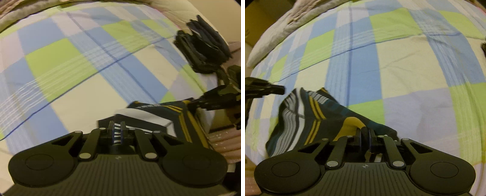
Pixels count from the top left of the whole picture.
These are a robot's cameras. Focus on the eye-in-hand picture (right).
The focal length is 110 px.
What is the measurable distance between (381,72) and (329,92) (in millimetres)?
113

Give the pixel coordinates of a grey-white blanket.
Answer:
(282,27)

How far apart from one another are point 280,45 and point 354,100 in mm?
671

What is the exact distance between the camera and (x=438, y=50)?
0.613 ft

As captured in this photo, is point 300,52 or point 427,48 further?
point 300,52

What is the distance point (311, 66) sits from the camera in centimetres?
28.0

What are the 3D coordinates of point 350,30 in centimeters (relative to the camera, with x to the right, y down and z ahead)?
(-4.2, -22.4, 28.3)

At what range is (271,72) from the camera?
38.1 cm

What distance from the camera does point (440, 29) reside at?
0.20m

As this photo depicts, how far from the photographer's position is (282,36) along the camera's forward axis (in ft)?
1.52

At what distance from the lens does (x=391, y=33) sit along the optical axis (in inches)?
9.29

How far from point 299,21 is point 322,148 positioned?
2.400ft

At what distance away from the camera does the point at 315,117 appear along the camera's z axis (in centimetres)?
20.8

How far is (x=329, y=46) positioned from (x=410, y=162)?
0.33 meters

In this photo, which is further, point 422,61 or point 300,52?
point 300,52

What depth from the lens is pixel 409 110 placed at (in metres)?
0.17

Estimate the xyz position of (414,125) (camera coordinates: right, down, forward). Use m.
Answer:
(0.078, 0.033, 0.163)

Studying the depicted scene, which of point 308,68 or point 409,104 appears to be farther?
point 308,68

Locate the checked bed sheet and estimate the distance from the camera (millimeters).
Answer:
(395,63), 206 millimeters
